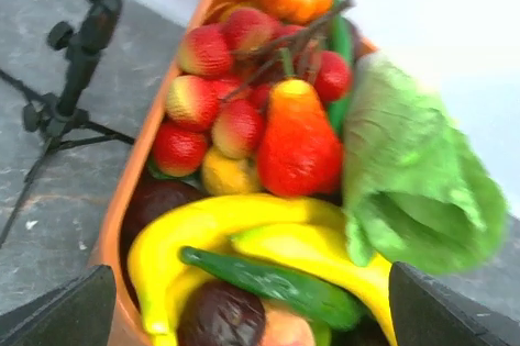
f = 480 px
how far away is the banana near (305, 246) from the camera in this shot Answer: 28.8 cm
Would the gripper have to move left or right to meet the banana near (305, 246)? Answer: right
